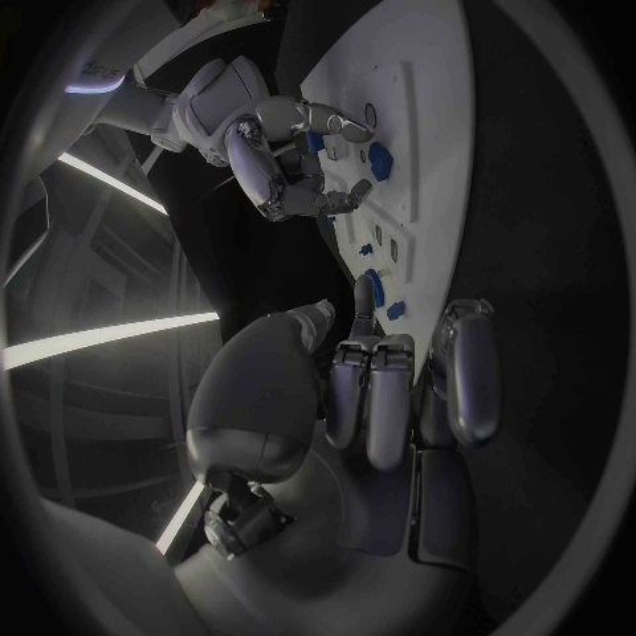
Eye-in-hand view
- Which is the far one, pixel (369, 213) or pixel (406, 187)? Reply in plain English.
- Between pixel (406, 187) and pixel (369, 213), the one that lies farther from the camera is pixel (369, 213).
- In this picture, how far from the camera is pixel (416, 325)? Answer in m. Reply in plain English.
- The z-distance from the camera to pixel (416, 325) is 0.209 m.
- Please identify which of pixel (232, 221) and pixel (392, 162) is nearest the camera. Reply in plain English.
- Pixel (232, 221) and pixel (392, 162) differ in depth, and the closer of them is pixel (392, 162).
